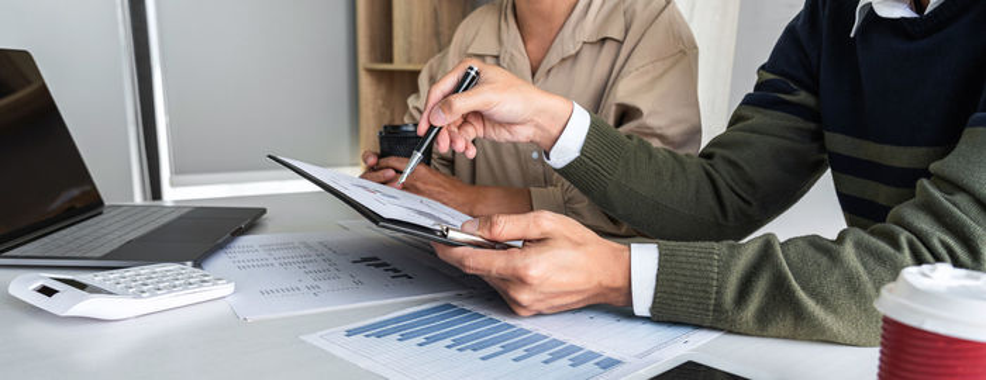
> Give the depth of the spreadsheet printout @ x=324, y=273 relative to the camera.
[a] 0.410 m
[b] 1.378 m
[c] 0.752 m
[d] 2.527 m
c
> Give the depth of the laptop keyboard relative to the camera.
[a] 0.833 m
[b] 0.482 m
a
> Give the depth of the ribbed sweater cuff @ x=686, y=283 relative to the camera.
[a] 0.636 m
[b] 2.537 m
[c] 1.270 m
[d] 0.318 m
a
> Give the depth of pixel x=965, y=307 relative to the camera.
[a] 1.424 m
[b] 0.395 m
[c] 0.208 m
[d] 0.750 m
b
> Give the depth of the clipboard relative to the camera.
[a] 1.281 m
[b] 2.743 m
[c] 0.599 m
c
> Give the depth of pixel x=485, y=234 relative to the camera.
[a] 0.327 m
[b] 1.282 m
[c] 0.647 m
[d] 2.538 m
c
